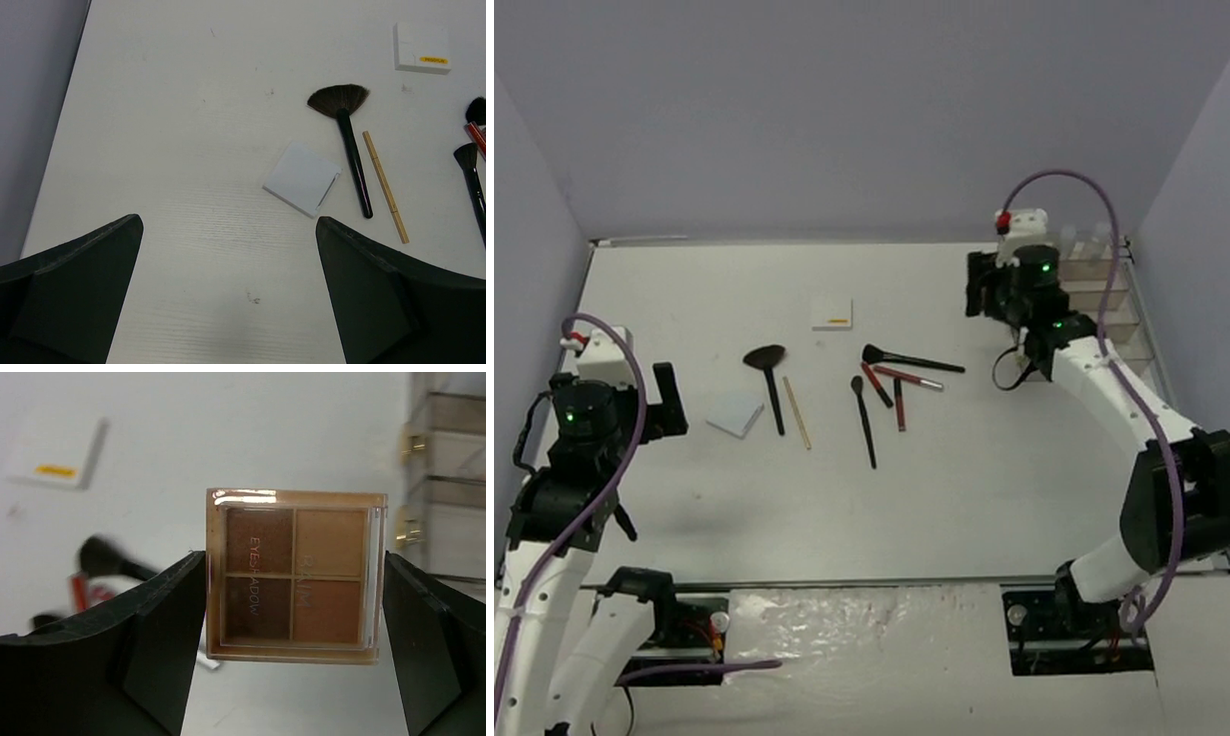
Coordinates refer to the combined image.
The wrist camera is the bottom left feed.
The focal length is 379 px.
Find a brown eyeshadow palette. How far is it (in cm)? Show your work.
Location: (294, 575)
Edges: (291, 661), (297, 491)
Apparent size = sqrt((297 - 291)**2 + (661 - 491)**2) = 170 px
True size ~ 6.7 cm
Distance from the camera = focal length * true size / apparent size = 379 * 6.7 / 170 = 14.9 cm
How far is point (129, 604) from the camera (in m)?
0.091
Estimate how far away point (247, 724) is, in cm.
30.7
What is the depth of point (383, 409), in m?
0.394
